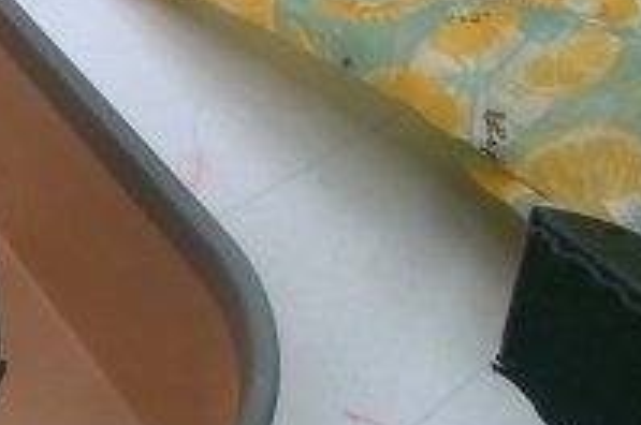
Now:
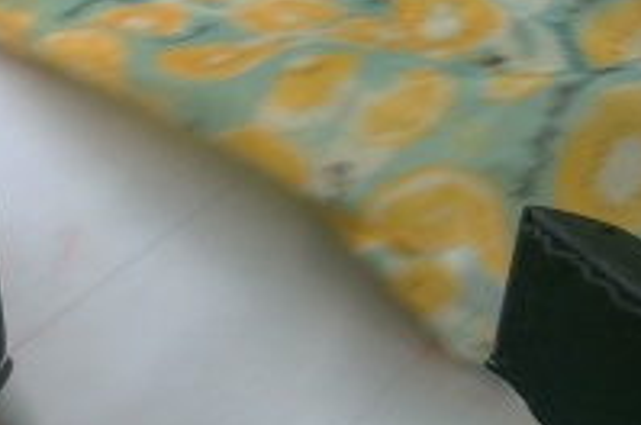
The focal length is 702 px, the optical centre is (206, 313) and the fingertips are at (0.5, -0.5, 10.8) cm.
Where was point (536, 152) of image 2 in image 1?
out of view
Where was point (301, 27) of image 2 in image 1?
out of view
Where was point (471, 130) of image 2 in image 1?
[640, 88]
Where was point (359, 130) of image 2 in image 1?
[520, 79]
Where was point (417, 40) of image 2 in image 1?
[566, 9]
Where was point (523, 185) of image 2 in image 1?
out of view
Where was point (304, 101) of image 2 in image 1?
[466, 46]
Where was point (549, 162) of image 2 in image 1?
out of view
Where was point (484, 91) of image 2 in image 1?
out of view
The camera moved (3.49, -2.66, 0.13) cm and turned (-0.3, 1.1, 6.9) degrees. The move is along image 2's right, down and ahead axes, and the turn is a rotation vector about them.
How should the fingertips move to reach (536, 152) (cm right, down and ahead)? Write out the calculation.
Same point in image 1: out of view, so can't triangulate
Depth by eye ≈ 19.5 cm
Right of the camera = (x - centre x) · depth / focal length = (536 - 206) · 19.5 / 702 = 9.2 cm
Down from the camera = (y - centre y) · depth / focal length = (152 - 313) · 19.5 / 702 = -4.5 cm
Offset = (right, down, depth) - fingertips = (9.2, -4.5, 19.5) - (0.5, -0.5, 10.8) = (8.7, -4.0, 8.7) cm
Would closing now pinch that exact spot? no
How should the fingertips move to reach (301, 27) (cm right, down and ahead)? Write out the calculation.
Same point in image 1: out of view, so can't triangulate
Depth by eye ≈ 28.6 cm
Right of the camera = (x - centre x) · depth / focal length = (301 - 206) · 28.6 / 702 = 3.9 cm
Down from the camera = (y - centre y) · depth / focal length = (27 - 313) · 28.6 / 702 = -11.7 cm
Offset = (right, down, depth) - fingertips = (3.9, -11.7, 28.6) - (0.5, -0.5, 10.8) = (3.4, -11.2, 17.8) cm
Would closing now pinch that exact spot? no
